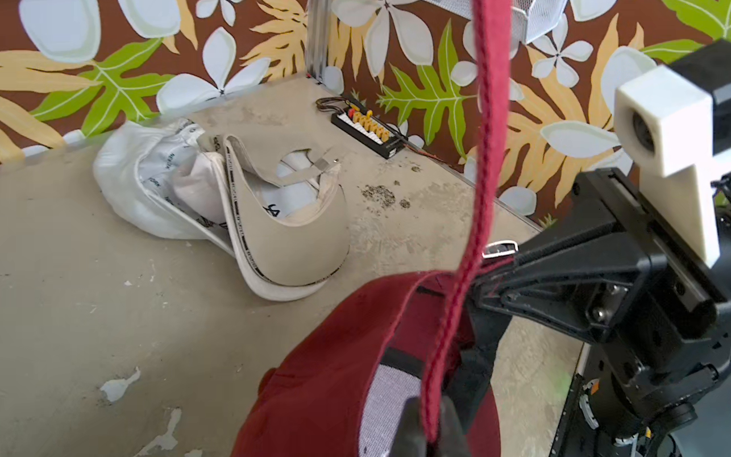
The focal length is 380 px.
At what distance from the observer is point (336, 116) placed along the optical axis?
733 mm

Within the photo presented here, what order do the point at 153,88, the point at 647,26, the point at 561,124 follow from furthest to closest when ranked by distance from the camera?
the point at 153,88, the point at 561,124, the point at 647,26

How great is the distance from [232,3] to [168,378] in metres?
0.567

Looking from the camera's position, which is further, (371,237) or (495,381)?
(371,237)

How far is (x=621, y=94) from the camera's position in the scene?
5.43 inches

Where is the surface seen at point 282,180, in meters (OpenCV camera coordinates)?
(-0.112, -0.065, 0.565)

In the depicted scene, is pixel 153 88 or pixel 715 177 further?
pixel 153 88

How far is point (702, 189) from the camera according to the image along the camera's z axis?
13.5 cm

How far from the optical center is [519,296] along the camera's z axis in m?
0.197

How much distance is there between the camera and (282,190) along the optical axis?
56.6 centimetres

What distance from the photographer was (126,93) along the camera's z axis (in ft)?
2.130

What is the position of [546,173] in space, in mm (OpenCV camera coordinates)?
(334, -96, 654)

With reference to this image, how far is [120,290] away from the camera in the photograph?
469mm

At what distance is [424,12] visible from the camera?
2.198ft

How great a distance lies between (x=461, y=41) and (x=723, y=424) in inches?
26.26

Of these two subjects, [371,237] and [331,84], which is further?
[331,84]

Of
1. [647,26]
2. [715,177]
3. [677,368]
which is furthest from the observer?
[647,26]

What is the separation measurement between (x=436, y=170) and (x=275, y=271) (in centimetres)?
36.6

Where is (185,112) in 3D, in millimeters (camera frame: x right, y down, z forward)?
(-305, -193, 723)

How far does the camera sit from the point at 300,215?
543 millimetres

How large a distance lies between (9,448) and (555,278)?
17.33 inches

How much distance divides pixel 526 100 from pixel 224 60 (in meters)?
0.551

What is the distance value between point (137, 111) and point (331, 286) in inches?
17.28
